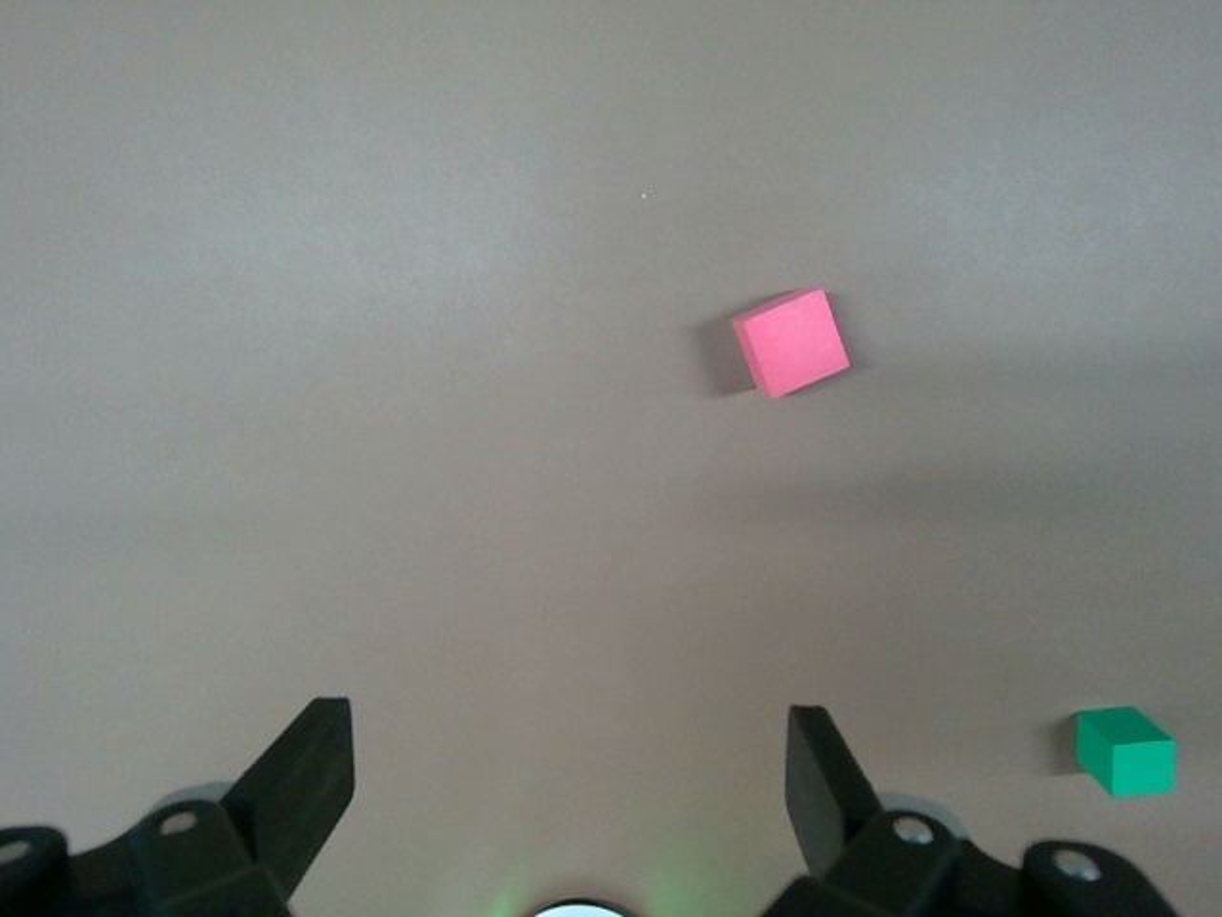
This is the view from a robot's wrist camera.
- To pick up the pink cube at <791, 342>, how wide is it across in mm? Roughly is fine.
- around 65 mm
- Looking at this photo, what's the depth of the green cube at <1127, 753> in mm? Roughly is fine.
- around 596 mm
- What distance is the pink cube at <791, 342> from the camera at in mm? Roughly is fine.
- around 519 mm
